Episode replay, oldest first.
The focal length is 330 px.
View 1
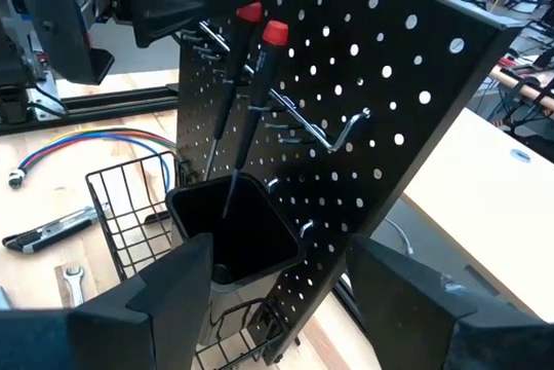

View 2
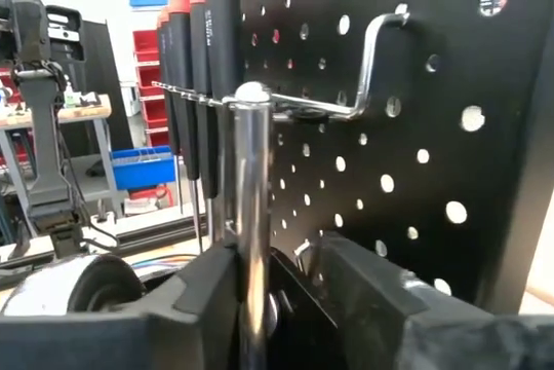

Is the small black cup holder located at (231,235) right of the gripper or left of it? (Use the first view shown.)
My answer: left.

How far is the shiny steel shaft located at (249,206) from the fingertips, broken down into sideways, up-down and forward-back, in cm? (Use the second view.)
The move is 1.0 cm to the left, 1.9 cm up and 1.4 cm back.

